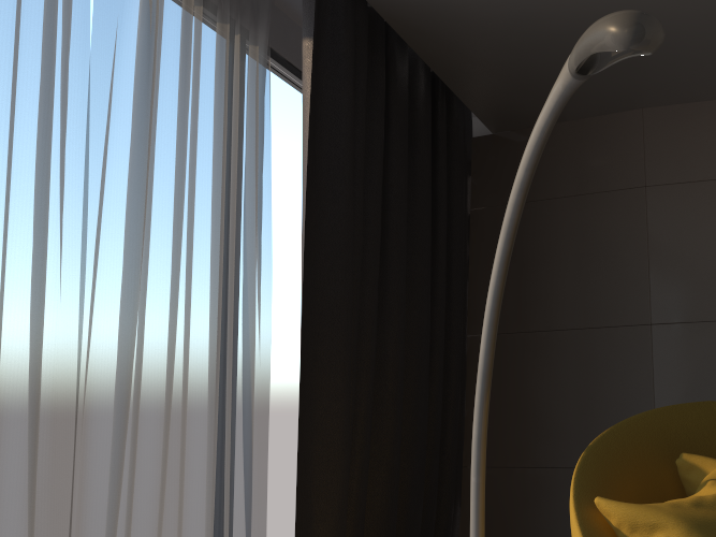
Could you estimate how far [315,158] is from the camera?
3.52 metres

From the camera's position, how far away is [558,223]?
4841 millimetres

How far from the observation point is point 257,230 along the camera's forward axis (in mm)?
3670

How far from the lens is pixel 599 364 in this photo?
4.60m

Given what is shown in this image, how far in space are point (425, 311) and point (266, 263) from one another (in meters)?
0.87

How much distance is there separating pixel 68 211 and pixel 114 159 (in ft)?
0.94

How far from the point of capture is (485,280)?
16.6 feet

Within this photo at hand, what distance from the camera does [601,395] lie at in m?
4.58

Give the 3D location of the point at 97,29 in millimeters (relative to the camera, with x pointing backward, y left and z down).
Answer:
(-2960, 749, -701)

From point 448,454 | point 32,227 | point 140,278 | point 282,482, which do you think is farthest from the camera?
point 448,454

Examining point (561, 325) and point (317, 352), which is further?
point (561, 325)

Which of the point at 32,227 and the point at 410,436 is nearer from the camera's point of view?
the point at 32,227

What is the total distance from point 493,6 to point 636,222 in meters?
1.55

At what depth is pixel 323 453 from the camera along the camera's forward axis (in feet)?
11.0

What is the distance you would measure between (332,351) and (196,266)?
0.55 metres

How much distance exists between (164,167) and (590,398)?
244 centimetres

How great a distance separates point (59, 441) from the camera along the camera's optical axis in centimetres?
271

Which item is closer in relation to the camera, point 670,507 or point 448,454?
point 670,507

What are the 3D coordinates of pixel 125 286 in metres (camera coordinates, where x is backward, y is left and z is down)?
(-2.96, 0.67, 0.05)

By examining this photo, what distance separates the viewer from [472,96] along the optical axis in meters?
4.56

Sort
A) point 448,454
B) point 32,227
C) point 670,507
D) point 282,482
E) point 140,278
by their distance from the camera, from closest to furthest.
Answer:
point 670,507
point 32,227
point 140,278
point 282,482
point 448,454

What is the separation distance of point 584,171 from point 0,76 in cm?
300

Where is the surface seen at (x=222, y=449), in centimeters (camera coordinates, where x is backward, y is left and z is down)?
(-346, 46, 64)
